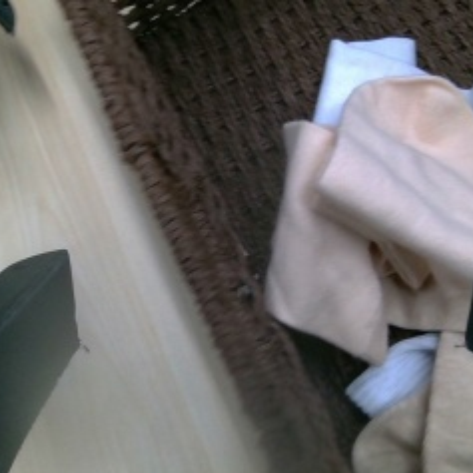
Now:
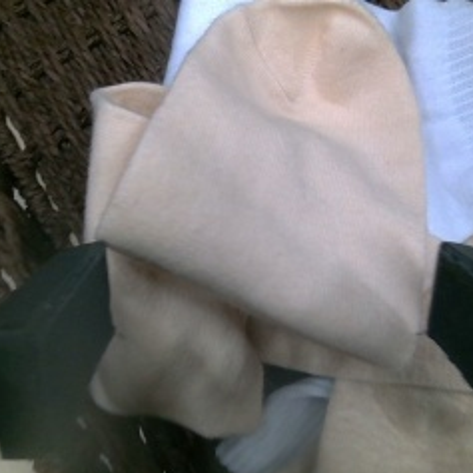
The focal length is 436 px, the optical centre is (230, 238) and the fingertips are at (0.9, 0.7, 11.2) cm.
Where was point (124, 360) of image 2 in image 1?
[302, 285]
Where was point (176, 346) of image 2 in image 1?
[336, 283]
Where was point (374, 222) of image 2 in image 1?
out of view
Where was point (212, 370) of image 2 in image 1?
[358, 303]
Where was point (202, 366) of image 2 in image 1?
[352, 300]
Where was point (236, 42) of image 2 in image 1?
[367, 103]
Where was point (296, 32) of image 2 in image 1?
[403, 99]
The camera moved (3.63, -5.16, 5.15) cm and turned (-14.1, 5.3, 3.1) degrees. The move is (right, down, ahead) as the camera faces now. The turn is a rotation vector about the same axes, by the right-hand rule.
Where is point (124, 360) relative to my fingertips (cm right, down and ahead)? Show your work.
In image 1: (302, 285)
Lens distortion: small
Corrected for the turn = (302, 285) rotated by (14.1, -5.3, -3.1) degrees = (261, 174)
Shift in y = 174 - 360 = -186 px
Pixels from centre = 174 - 238 = -64 px
Depth = (focal length * move down - pixels from centre * move ahead) / shift = (436 * (-5.16) - (-64) * 5.15) / (-186) = (-2249.76 - (-329.6)) / (-186) = -1920.16 / (-186) = 10.3 cm
Right of the camera = (x - centre x) * depth / focal length = (124 - 230) * 10.3 / 436 = -2.5 cm
Down from the camera = (y - centre y) * depth / focal length = (360 - 238) * 10.3 / 436 = 2.9 cm
Offset = (right, down, depth) - fingertips = (-2.5, 2.9, 10.3) - (0.9, 0.7, 11.2) = (-3.4, 2.2, -0.9) cm
Between the fingers? no
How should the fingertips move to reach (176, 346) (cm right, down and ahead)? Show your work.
In image 1: (336, 283)
Lens distortion: small
Corrected for the turn = (336, 283) rotated by (14.1, -5.3, -3.1) degrees = (294, 171)
Shift in y = 171 - 346 = -175 px
Pixels from centre = 171 - 238 = -67 px
Depth = (focal length * move down - pixels from centre * move ahead) / shift = (436 * (-5.16) - (-67) * 5.15) / (-175) = (-2249.76 - (-345.05)) / (-175) = -1904.71 / (-175) = 10.9 cm
Right of the camera = (x - centre x) * depth / focal length = (176 - 230) * 10.9 / 436 = -1.4 cm
Down from the camera = (y - centre y) * depth / focal length = (346 - 238) * 10.9 / 436 = 2.7 cm
Offset = (right, down, depth) - fingertips = (-1.4, 2.7, 10.9) - (0.9, 0.7, 11.2) = (-2.3, 2.0, -0.3) cm
Between the fingers? no
